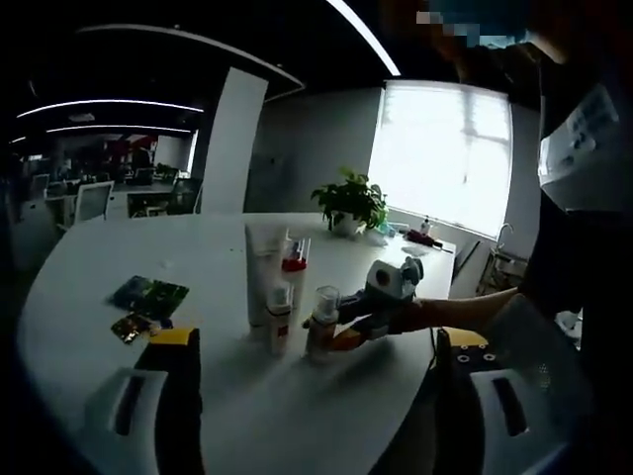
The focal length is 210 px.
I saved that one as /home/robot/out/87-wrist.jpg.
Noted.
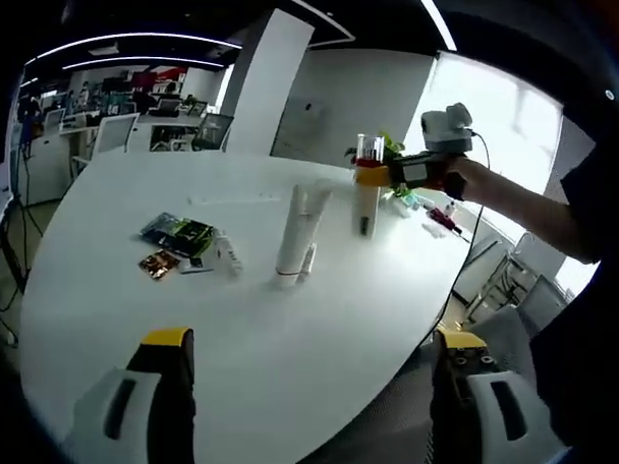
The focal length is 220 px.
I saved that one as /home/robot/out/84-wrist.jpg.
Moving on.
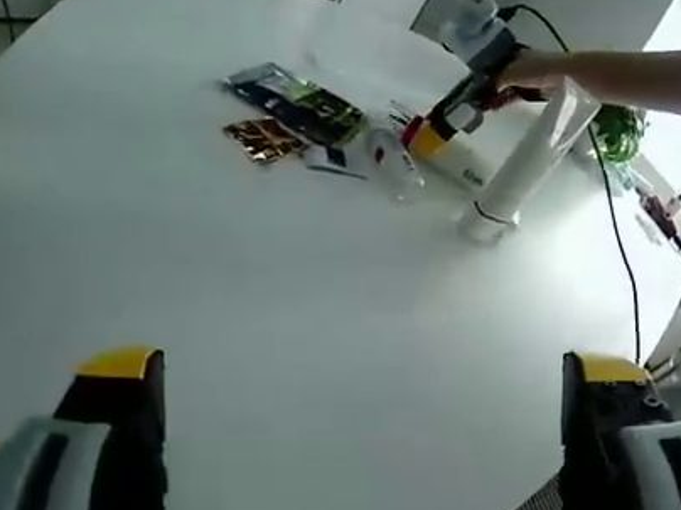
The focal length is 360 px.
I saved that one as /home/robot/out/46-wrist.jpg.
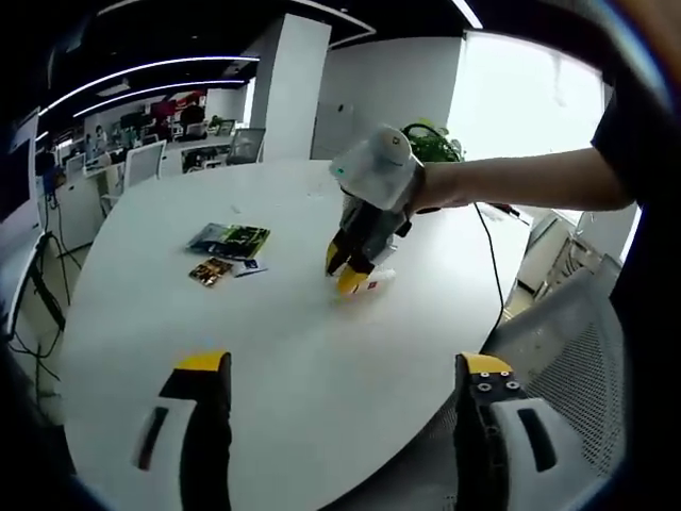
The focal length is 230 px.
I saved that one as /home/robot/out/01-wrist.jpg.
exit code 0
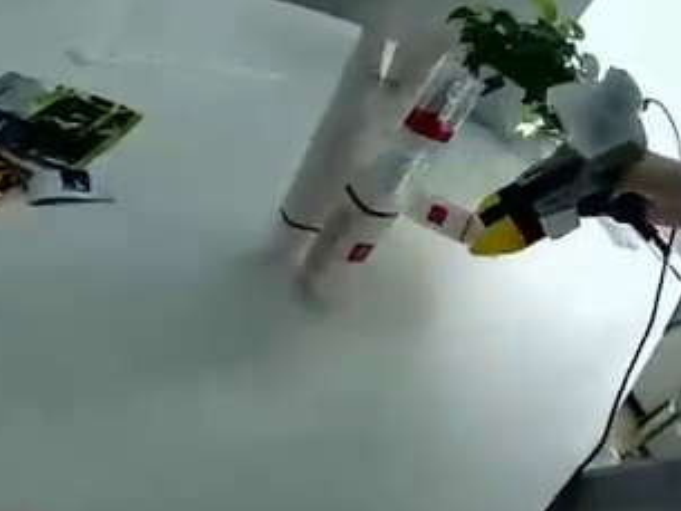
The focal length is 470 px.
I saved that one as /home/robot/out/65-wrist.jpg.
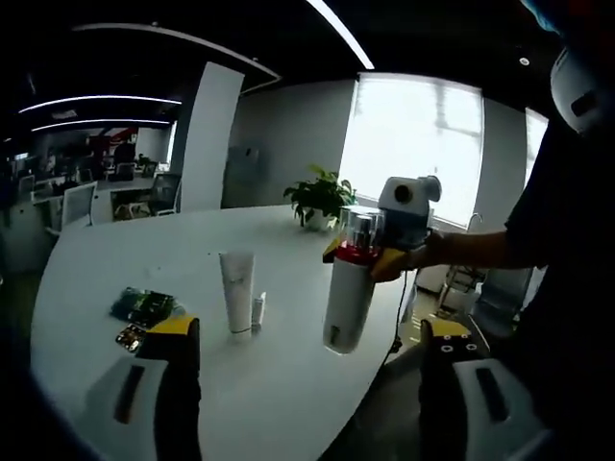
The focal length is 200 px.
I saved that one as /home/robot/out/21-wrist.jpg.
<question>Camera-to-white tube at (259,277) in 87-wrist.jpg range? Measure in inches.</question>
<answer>10.2</answer>
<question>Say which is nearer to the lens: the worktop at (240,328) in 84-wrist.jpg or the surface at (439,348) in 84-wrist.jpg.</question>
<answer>surface at (439,348) in 84-wrist.jpg</answer>
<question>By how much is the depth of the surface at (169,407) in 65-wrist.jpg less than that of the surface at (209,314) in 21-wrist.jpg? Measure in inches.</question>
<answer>6.5</answer>
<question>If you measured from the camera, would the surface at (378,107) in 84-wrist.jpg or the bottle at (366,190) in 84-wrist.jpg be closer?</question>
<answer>bottle at (366,190) in 84-wrist.jpg</answer>
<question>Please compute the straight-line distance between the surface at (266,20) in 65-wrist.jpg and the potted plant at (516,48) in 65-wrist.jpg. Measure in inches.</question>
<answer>20.9</answer>
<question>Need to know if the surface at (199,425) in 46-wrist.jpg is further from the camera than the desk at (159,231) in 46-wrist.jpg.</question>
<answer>no</answer>
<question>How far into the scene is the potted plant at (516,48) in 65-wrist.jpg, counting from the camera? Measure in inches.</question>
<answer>36.1</answer>
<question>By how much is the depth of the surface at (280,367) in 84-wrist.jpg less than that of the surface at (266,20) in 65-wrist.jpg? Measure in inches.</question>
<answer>25.0</answer>
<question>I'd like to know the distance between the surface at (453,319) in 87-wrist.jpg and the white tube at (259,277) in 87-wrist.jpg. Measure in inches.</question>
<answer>13.2</answer>
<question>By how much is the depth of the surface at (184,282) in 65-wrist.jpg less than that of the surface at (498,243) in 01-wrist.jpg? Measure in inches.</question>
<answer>14.6</answer>
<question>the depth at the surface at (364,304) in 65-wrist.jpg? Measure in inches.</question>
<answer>13.2</answer>
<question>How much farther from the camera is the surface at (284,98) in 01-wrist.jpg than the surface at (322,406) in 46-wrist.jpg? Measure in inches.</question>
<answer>82.4</answer>
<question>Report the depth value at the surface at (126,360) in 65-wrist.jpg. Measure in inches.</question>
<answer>8.5</answer>
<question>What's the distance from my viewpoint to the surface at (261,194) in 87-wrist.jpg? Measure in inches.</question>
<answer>144.2</answer>
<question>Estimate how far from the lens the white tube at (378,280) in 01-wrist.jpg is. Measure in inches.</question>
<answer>14.4</answer>
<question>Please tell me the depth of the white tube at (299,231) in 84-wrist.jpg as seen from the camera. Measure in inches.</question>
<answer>12.5</answer>
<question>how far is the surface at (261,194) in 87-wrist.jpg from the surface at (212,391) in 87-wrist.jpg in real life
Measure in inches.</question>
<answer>147.3</answer>
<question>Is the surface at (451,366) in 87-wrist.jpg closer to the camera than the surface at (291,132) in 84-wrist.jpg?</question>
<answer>yes</answer>
